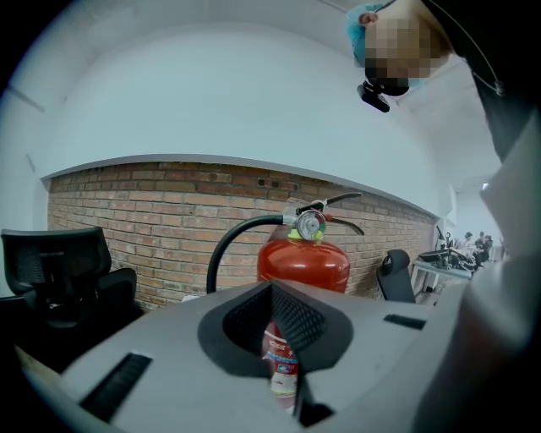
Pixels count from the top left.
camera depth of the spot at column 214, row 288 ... 0.154 m
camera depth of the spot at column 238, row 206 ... 0.625 m
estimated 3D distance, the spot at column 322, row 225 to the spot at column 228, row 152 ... 0.483 m
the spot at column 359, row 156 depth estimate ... 0.633 m
